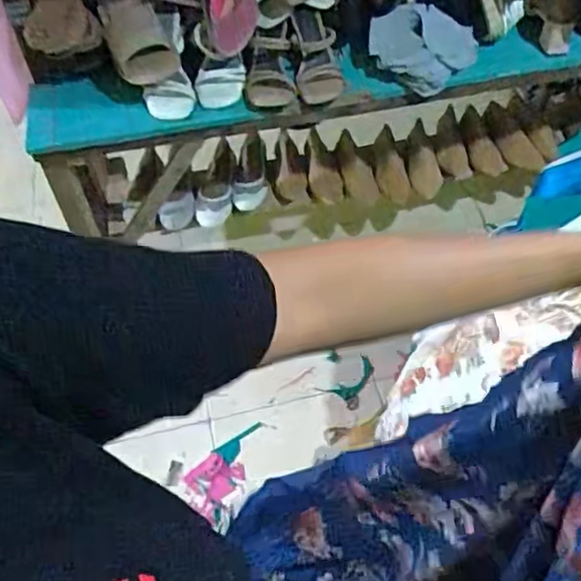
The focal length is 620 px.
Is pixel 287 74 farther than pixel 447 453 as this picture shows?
Yes

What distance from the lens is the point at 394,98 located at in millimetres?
1163

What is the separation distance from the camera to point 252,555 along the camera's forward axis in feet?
4.01

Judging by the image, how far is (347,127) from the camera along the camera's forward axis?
151.0cm

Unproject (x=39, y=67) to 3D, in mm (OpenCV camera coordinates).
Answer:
(-415, -370, 1090)

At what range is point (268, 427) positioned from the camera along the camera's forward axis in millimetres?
1429

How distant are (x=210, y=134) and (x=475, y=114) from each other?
0.79m

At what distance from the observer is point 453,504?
74.8 centimetres

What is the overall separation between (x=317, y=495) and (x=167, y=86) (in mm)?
781

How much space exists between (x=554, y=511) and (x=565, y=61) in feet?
2.96

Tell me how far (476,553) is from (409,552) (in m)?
0.17

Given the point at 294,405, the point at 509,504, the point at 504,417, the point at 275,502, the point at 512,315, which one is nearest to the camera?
the point at 504,417

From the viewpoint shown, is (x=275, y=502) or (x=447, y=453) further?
(x=275, y=502)

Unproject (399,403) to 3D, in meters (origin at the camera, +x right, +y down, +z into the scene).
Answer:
(0.197, 0.203, 1.094)

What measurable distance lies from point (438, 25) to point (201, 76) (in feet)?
1.43

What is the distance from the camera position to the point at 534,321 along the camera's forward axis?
0.83m

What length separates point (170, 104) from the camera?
1.10 metres

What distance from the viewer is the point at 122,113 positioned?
111.6 cm

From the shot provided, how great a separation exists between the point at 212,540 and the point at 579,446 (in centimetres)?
90.8

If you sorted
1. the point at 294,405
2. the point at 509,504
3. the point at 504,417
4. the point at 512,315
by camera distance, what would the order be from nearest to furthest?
the point at 504,417 → the point at 509,504 → the point at 512,315 → the point at 294,405

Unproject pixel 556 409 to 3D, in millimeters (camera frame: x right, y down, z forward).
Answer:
(234, 104, 522)

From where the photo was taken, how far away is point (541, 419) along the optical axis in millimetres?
545

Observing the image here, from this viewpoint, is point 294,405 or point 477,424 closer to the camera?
point 477,424
